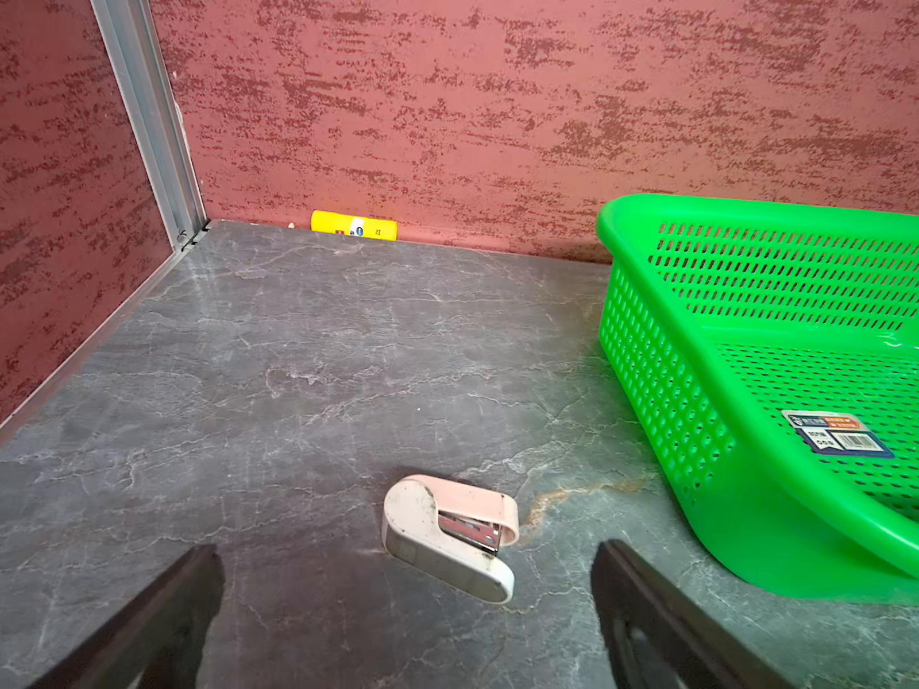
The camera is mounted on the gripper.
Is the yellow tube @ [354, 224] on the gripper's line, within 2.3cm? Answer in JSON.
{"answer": false}
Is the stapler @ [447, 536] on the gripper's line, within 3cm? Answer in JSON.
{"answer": false}
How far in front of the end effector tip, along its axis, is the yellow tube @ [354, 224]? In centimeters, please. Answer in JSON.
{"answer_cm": 38.1}
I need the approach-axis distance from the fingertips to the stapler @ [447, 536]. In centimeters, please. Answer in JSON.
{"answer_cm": 5.6}
